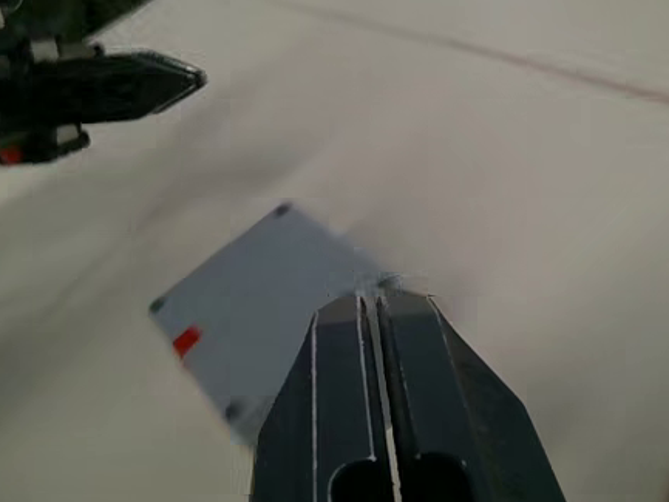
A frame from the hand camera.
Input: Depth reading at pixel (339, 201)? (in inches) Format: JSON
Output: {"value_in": 11.9}
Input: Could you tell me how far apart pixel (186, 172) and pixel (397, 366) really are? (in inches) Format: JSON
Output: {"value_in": 12.4}
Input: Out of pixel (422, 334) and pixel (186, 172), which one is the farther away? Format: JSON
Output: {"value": "pixel (186, 172)"}
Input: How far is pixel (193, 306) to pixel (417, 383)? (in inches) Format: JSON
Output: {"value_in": 6.7}
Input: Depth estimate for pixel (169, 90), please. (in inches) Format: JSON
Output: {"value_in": 11.3}
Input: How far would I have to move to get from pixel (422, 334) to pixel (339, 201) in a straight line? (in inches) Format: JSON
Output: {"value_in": 9.0}
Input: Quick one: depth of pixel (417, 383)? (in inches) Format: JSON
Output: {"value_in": 2.7}
